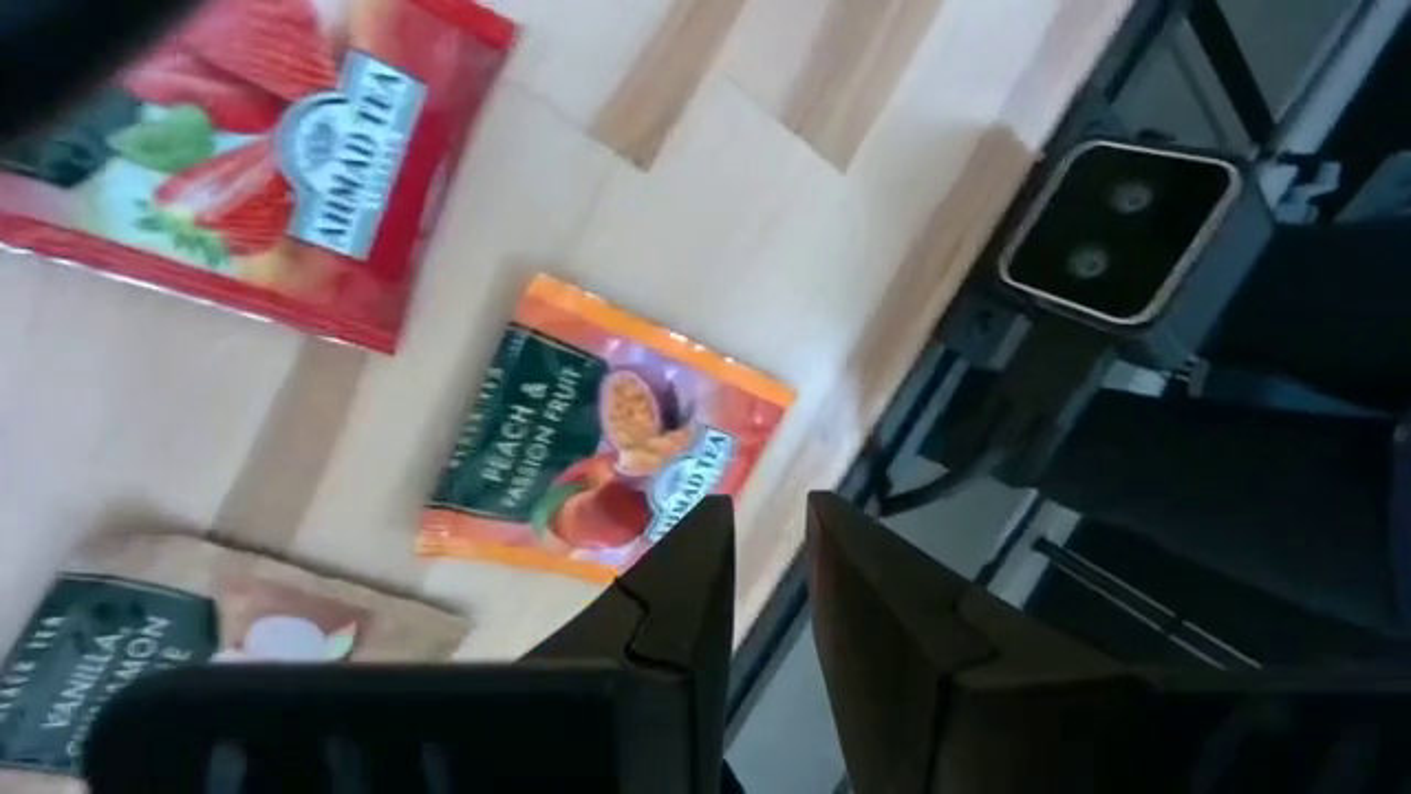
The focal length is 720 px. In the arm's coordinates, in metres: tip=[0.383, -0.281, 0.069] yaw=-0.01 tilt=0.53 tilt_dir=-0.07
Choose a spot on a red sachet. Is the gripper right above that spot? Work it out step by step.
Red sachet: at (263, 153)
Going straight down, the gripper lands at: (609, 398)
Error right in the image: about -0.058 m
Error up in the image: about 0.054 m
Image right, in the arm's axes = (cos(yaw), sin(yaw)) = (cos(-0.01), sin(-0.01)) = (1.000, -0.010)
Image up, in the arm's axes = (-sin(yaw), cos(yaw)) = (0.010, 1.000)
Move = error right * image right + error up * image up = -0.058 * (1.000, -0.010) + 0.054 * (0.010, 1.000) = (-0.057, 0.055) m
Target = tip + move = (0.383, -0.281) + (-0.057, 0.055) = (0.326, -0.226) m
Distance to move = sqrt((-0.057)^2 + 0.055^2) = 0.079 m
Lined up (within 0.02 m)? 0.079 >= 0.02, so no
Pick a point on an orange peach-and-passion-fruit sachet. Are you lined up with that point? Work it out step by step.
Orange peach-and-passion-fruit sachet: at (605, 426)
Going straight down, the gripper lands at: (609, 398)
Error right in the image: about -0.001 m
Error up in the image: about -0.007 m
Image right, in the arm's axes = (cos(yaw), sin(yaw)) = (cos(-0.01), sin(-0.01)) = (1.000, -0.010)
Image up, in the arm's axes = (-sin(yaw), cos(yaw)) = (0.010, 1.000)
Move = error right * image right + error up * image up = -0.001 * (1.000, -0.010) + (-0.007) * (0.010, 1.000) = (-0.001, -0.007) m
Target = tip + move = (0.383, -0.281) + (-0.001, -0.007) = (0.382, -0.288) m
Distance to move = sqrt((-0.001)^2 + (-0.007)^2) = 0.007 m
Lined up (within 0.02 m)? 0.007 < 0.02, so yes
